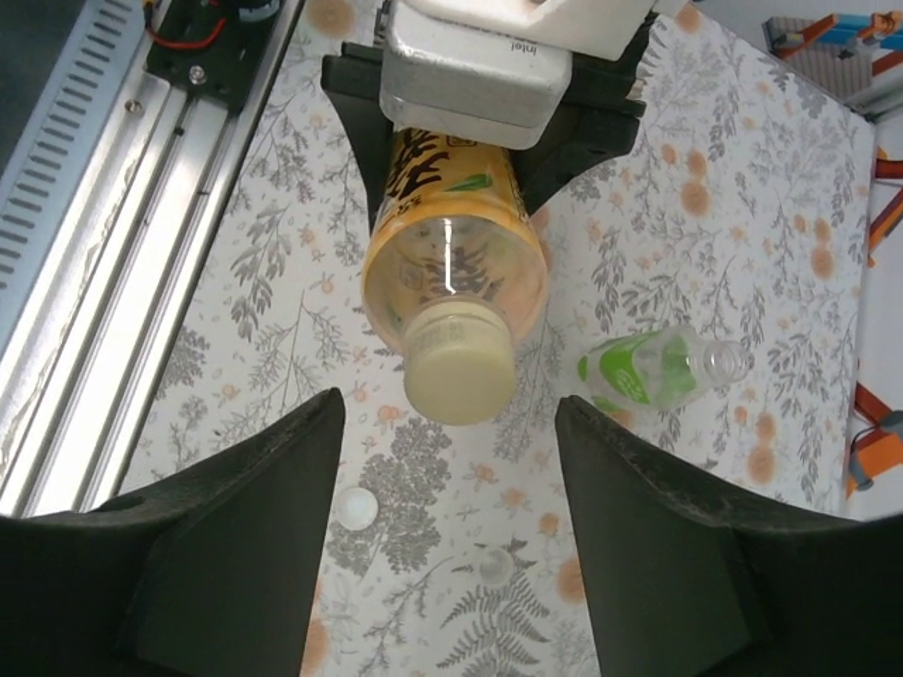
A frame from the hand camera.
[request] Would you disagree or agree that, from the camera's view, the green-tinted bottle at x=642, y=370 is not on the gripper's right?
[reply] Disagree.
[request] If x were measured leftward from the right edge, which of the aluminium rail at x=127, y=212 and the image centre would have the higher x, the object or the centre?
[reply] The object.
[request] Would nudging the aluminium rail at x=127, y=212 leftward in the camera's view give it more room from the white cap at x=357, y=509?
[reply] Yes.
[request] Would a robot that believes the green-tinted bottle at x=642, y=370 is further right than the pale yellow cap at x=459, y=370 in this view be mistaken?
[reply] No.
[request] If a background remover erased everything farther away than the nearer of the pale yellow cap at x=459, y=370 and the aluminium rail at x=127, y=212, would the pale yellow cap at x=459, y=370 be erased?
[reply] No.
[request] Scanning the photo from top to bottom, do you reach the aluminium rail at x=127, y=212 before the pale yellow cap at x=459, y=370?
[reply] Yes.
